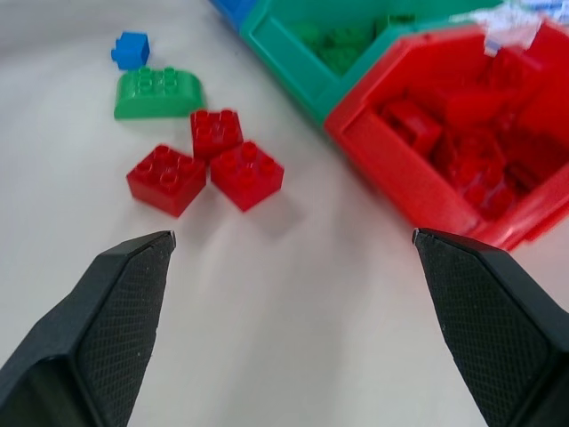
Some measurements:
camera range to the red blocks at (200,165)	202mm.
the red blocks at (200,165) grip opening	36mm.
